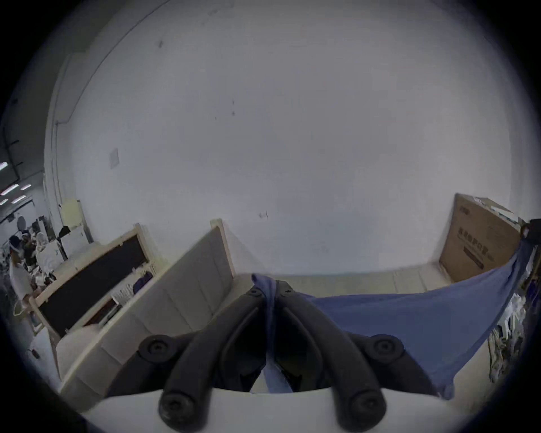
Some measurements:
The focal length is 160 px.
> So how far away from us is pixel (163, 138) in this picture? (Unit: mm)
805 millimeters
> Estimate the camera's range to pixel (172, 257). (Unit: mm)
1147 millimeters
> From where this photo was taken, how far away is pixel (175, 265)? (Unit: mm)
545 millimeters
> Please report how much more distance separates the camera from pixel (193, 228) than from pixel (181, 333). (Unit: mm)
526 millimeters
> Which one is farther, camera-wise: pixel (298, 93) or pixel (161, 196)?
pixel (161, 196)
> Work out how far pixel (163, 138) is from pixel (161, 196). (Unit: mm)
406 millimeters
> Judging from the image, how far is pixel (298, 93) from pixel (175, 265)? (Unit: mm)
923 millimeters
